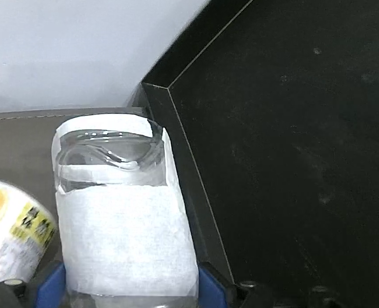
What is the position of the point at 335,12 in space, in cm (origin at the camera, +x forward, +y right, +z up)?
(21.9, 11.5, 10.9)

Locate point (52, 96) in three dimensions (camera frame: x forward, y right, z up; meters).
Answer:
(0.302, -0.133, 0.059)

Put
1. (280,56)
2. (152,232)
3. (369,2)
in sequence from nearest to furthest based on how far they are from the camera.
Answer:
(152,232) < (369,2) < (280,56)

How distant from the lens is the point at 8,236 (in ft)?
0.55

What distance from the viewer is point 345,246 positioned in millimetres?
205

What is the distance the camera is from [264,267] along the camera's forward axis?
0.818 ft

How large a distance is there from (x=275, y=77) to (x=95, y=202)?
190mm

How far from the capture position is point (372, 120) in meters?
0.20

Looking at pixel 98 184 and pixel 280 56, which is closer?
pixel 98 184

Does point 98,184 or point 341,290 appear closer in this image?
point 98,184

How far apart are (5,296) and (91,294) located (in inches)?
1.71

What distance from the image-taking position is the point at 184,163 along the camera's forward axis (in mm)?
307

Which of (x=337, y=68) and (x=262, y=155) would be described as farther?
(x=262, y=155)

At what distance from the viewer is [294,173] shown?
0.795 feet

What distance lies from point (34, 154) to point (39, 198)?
0.140 ft

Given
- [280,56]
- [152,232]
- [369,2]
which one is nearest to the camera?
[152,232]

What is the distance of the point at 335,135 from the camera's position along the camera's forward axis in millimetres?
220

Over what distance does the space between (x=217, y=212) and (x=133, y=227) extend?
172 millimetres

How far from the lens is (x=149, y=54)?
305 mm

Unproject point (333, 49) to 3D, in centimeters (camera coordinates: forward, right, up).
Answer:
(22.2, 11.0, 7.9)

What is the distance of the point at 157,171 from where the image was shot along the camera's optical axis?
142 mm

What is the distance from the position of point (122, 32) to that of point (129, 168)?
0.579ft

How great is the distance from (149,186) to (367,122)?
0.16 metres
